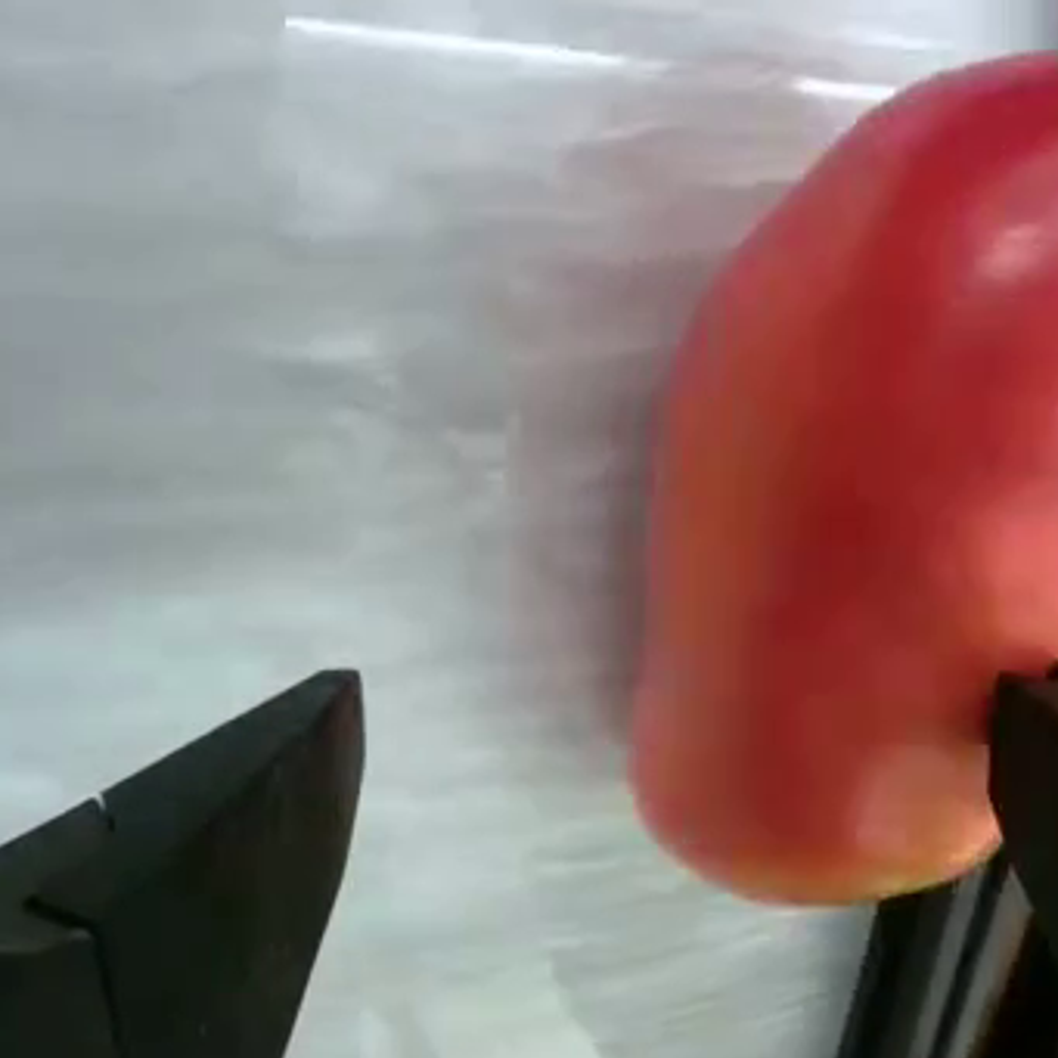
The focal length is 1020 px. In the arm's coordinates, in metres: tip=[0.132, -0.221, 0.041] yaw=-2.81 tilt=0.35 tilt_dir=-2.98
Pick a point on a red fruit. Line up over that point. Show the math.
Red fruit: pixel (969, 355)
Where the gripper would land: (555, 546)
Error right in the picture ≈ 0.028 m
Error up in the picture ≈ 0.039 m
Picture right, in the arm's axes = (cos(yaw), sin(yaw)) = (cos(-2.81), sin(-2.81)) = (-0.946, -0.326)
Picture up, in the arm's axes = (-sin(yaw), cos(yaw)) = (0.326, -0.946)
Move = error right × picture right + error up × picture up = 0.028 × (-0.946, -0.326) + 0.039 × (0.326, -0.946) = (-0.014, -0.046) m
New position = tip + move = (0.132, -0.221) + (-0.014, -0.046) = (0.118, -0.267) m
Length of the move = √((-0.014)² + (-0.046)²) = 0.048 m
Lined up already (within 0.02 m)? 0.048 ≥ 0.02, so no
